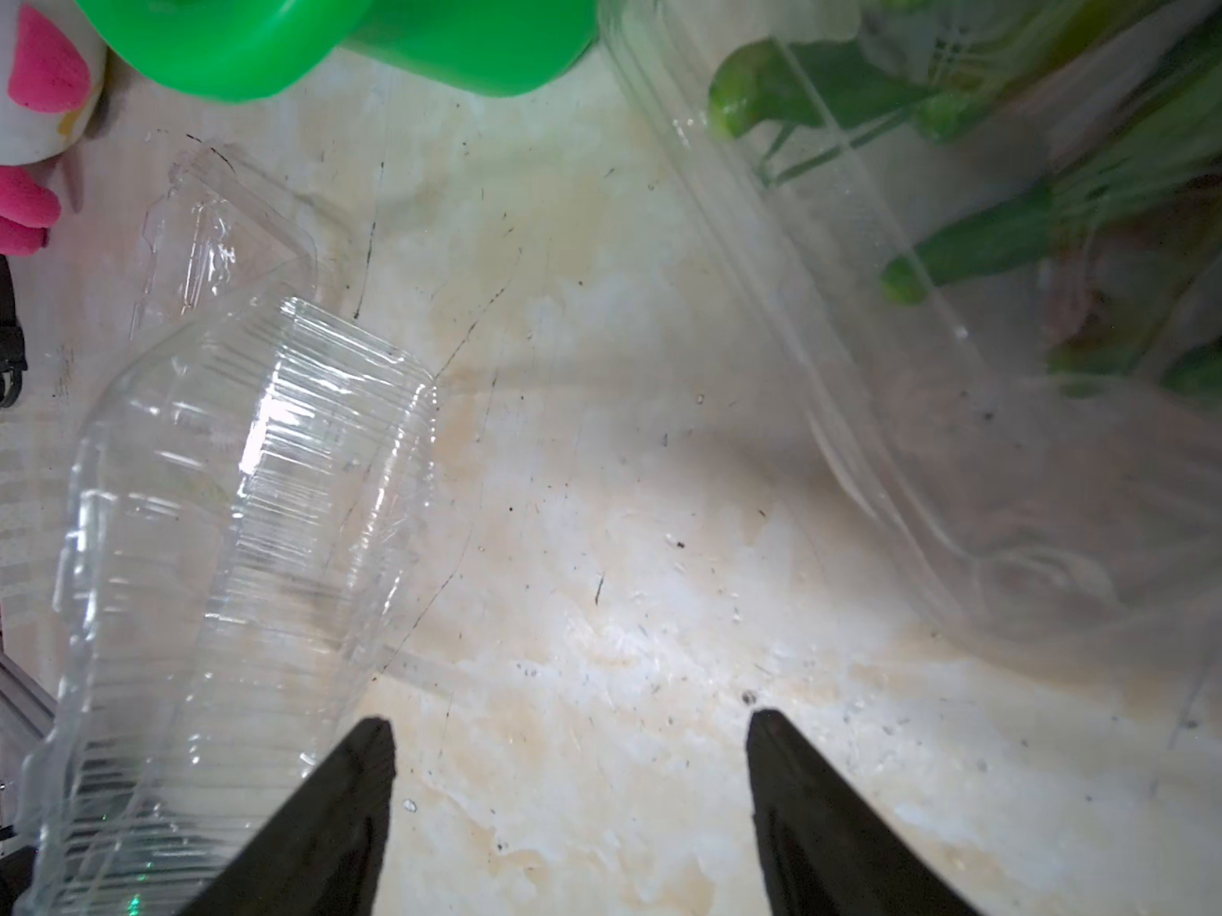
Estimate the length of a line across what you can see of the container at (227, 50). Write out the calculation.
Physical span ~ 11.3 cm
Edges: (115, 50), (584, 50)
Span in pixels = 584 - 115 = 469 px
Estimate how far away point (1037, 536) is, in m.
0.119
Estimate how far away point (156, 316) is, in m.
0.304
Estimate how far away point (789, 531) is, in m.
0.144
